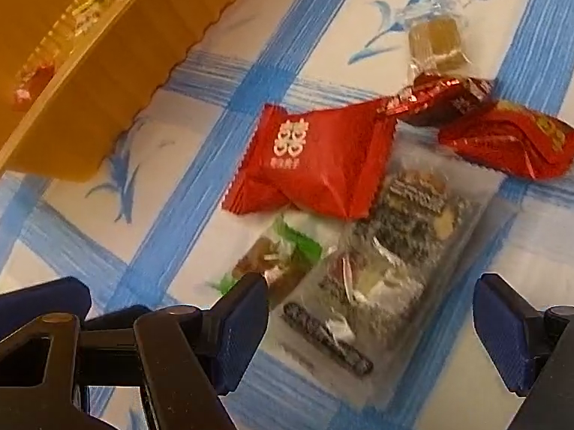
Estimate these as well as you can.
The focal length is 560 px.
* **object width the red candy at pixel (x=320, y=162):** 0.03 m
